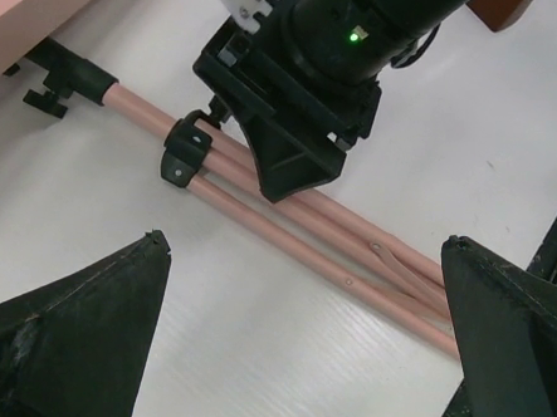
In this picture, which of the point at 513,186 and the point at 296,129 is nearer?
the point at 296,129

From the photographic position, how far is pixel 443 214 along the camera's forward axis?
17.49 inches

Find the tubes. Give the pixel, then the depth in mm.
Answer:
[337, 244], 401 mm

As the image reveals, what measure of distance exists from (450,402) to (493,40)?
1.287 ft

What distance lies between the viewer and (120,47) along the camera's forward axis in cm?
41.8

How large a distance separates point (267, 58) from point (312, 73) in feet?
0.08

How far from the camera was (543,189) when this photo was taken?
1.589ft

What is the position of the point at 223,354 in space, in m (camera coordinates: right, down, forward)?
(-0.039, 0.104, 0.362)

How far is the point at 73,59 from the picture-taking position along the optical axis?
1.211 ft

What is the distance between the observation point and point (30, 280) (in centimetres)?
34.9

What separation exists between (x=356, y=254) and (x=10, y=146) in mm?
272

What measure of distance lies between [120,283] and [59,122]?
12.09 inches

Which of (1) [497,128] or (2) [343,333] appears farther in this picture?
(1) [497,128]

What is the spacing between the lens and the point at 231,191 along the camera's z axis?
0.40 meters

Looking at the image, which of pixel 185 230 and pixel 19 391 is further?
pixel 185 230

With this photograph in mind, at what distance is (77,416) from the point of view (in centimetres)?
10.1

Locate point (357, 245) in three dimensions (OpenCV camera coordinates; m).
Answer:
(0.066, 0.030, 0.403)

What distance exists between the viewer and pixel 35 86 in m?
0.39
